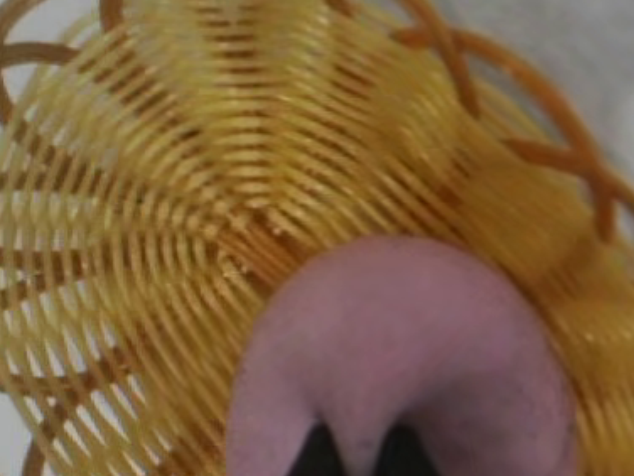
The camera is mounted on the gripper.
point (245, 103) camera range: 0.172 m
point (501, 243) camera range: 0.165 m
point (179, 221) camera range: 0.178 m
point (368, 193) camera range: 0.169 m
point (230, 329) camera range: 0.175 m
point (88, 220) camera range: 0.180 m
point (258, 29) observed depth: 0.170 m
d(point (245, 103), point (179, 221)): 0.027 m
